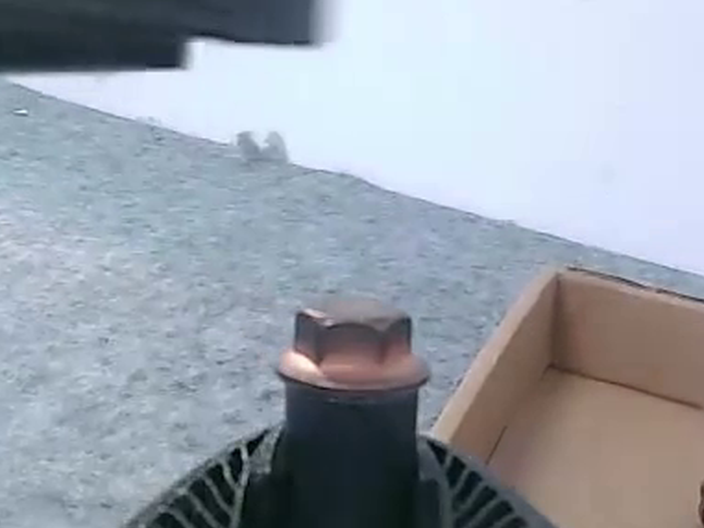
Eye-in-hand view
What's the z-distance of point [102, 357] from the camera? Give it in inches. 12.0 inches from the camera.
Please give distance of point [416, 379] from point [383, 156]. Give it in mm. The distance is about 389 millimeters.
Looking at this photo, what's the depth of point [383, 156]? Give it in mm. Roughly 494 millimeters.
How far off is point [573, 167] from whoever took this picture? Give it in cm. Somewhere near 43.6 centimeters.
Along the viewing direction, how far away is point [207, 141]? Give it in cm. It's 55.0 centimeters away.
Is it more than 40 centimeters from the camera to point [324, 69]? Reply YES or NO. YES
